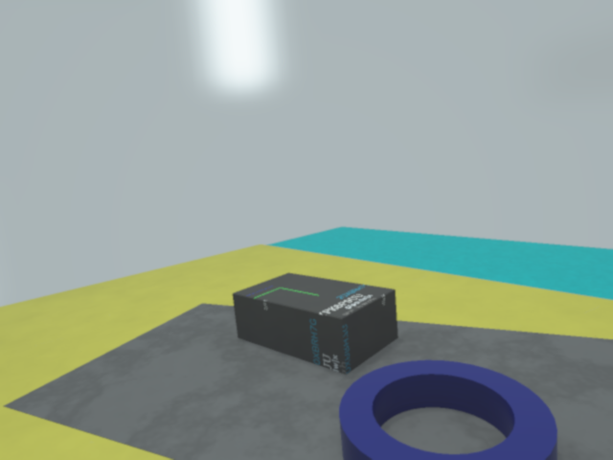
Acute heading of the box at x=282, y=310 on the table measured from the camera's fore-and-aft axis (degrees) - 47 degrees
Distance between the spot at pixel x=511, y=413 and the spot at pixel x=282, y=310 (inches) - 7.6 inches
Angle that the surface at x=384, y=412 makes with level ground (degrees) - 90 degrees
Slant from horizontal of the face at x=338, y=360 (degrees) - 90 degrees
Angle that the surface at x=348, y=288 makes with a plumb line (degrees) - 90 degrees
